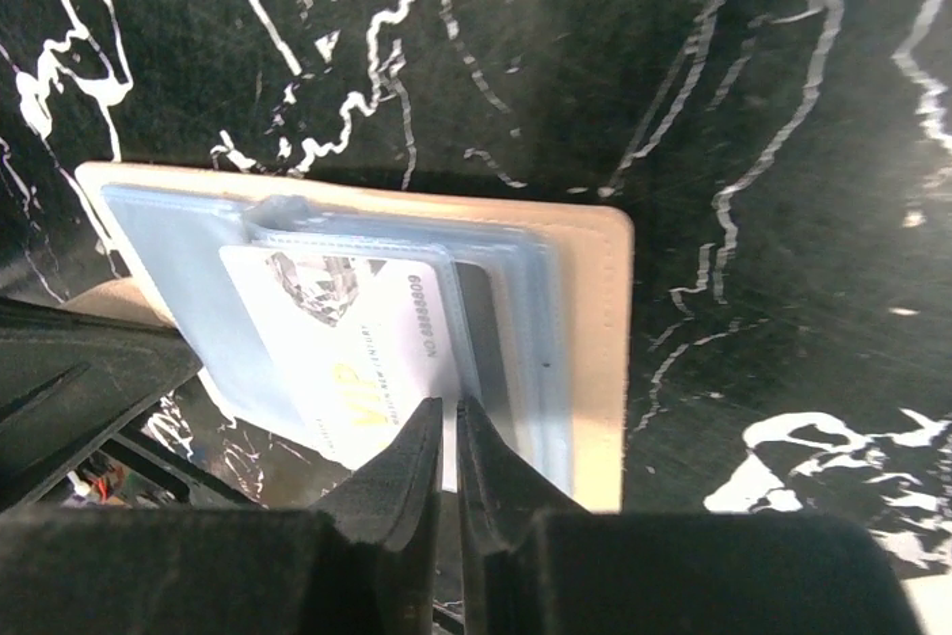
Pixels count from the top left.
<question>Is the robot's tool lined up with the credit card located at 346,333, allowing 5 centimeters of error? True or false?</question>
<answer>true</answer>
